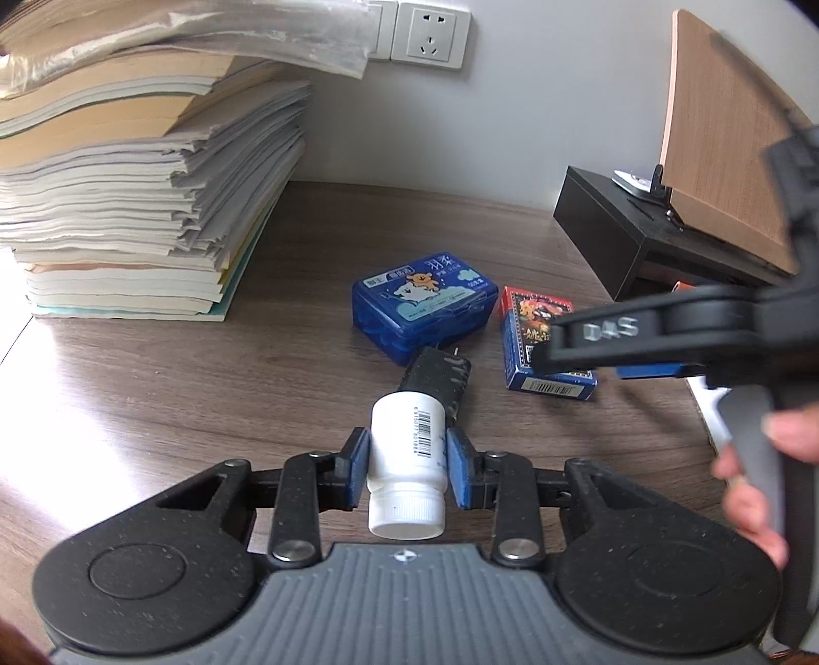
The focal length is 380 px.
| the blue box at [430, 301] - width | 6.3 centimeters |
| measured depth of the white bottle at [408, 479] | 12.8 centimeters |
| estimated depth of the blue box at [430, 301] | 23.9 centimeters |
